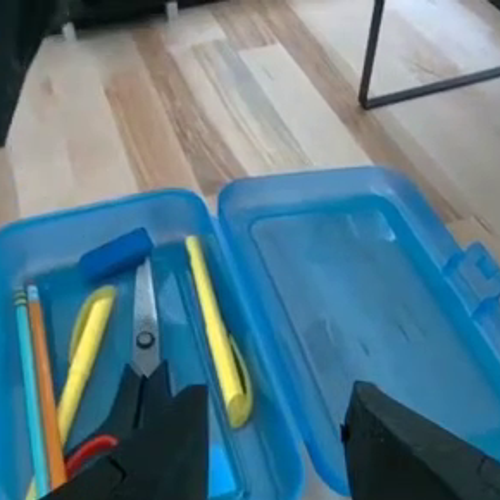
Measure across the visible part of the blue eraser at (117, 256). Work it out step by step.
Physical size ≈ 4.9 cm
Endpoints: (81, 273), (150, 241)
Apparent size = sqrt((150 - 81)^2 + (273 - 241)^2) = 76 px
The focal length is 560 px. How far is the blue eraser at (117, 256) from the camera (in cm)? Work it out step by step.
Depth = focal length * physical size / apparent size = 560 * 4.9 / 76 = 36.1 cm
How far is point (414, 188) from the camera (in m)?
0.396
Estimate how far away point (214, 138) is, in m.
0.459
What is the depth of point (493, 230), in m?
0.384
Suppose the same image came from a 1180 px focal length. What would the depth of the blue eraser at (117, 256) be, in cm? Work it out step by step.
Depth = focal length * physical size / apparent size = 1180 * 4.9 / 76 = 76.1 cm
